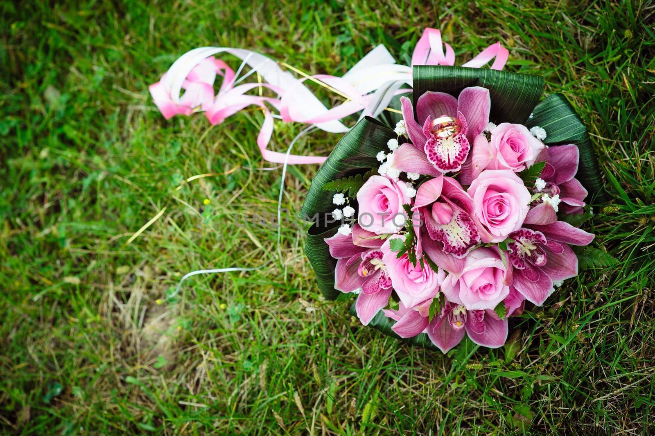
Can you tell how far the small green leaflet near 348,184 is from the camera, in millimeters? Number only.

453

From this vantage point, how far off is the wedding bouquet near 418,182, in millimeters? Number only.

450

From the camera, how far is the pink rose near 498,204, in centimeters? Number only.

41.3

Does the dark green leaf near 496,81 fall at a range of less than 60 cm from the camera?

Yes.

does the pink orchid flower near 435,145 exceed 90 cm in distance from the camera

No.

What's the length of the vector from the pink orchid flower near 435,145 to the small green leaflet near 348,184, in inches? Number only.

2.8

